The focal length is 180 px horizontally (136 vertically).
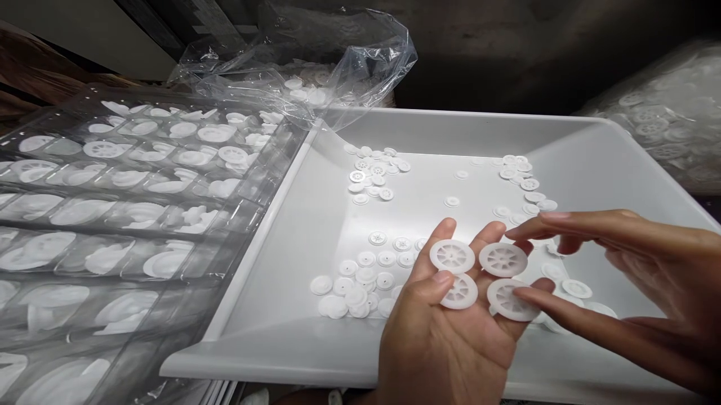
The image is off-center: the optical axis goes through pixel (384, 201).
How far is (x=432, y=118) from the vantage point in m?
0.299

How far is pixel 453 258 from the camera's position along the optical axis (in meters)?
0.119

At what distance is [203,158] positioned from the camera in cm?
21.5

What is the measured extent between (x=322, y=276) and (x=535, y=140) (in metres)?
0.447

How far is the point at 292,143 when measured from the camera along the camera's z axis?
0.262 m

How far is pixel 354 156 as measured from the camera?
354 millimetres

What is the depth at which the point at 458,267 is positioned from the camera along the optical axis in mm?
116

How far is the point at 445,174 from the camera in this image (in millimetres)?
338

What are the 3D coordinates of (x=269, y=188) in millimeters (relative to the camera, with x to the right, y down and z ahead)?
(-140, -21, 221)

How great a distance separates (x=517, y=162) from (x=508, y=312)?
0.365m

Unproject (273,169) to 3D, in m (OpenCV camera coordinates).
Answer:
(-0.142, -0.055, 0.234)

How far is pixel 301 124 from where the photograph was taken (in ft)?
0.854

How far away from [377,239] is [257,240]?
0.144 meters

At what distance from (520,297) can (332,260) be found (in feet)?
0.672

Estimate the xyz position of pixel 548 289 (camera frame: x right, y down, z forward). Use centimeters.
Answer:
(10.0, 7.1, 10.9)

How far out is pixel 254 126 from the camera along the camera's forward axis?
25.8 cm
